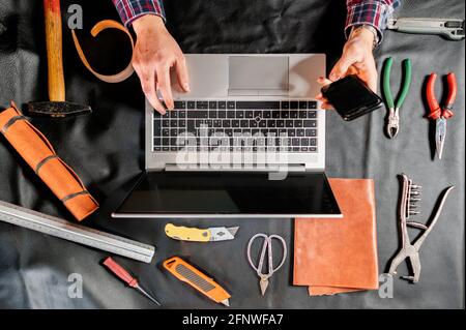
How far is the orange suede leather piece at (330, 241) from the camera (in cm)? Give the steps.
Edge pixels: (334, 178), (334, 294)
Real size parallel to the image plane: about 26.2 cm
Size in the image = 294 - 178 = 116 px
Focal length: about 410 px
Depth = focal length * real size / size in the image = 410 * 26.2 / 116 = 92.6 cm
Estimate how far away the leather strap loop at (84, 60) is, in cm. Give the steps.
Edge pixels: (107, 19), (108, 83)
Real size parallel to the image plane: about 14.4 cm
Size in the image = sqrt((108 - 107)^2 + (83 - 19)^2) = 64 px
Depth = focal length * real size / size in the image = 410 * 14.4 / 64 = 92.2 cm
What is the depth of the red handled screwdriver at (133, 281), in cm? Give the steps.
Edge pixels: (103, 259), (158, 305)
Real size parallel to the image plane: about 16.3 cm
Size in the image = sqrt((158 - 103)^2 + (305 - 259)^2) = 72 px
Depth = focal length * real size / size in the image = 410 * 16.3 / 72 = 92.8 cm
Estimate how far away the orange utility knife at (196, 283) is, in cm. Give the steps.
Edge pixels: (163, 261), (229, 304)
Real size parallel to the image plane: about 17.9 cm
Size in the image = sqrt((229 - 163)^2 + (304 - 261)^2) = 79 px
Depth = focal length * real size / size in the image = 410 * 17.9 / 79 = 92.9 cm
